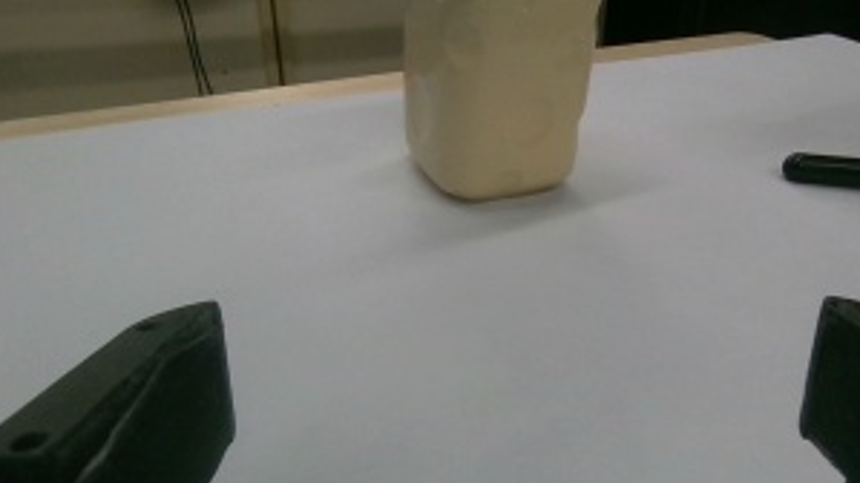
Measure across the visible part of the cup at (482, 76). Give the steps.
True size ~ 9.3 cm
Endpoints: (406, 74), (587, 79)
Size in pixels = sqrt((587 - 406)**2 + (79 - 74)**2) = 181 px
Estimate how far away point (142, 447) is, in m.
0.07
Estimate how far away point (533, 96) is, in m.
0.30
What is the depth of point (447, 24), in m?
0.28
